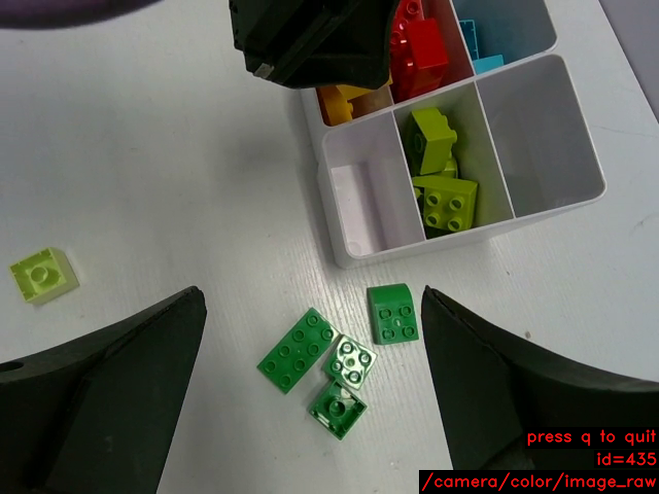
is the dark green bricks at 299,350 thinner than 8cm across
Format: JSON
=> {"answer": true}
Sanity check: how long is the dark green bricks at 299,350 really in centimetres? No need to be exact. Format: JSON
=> {"answer_cm": 6}
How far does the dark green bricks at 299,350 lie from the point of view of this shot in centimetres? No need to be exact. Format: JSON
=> {"answer_cm": 32}
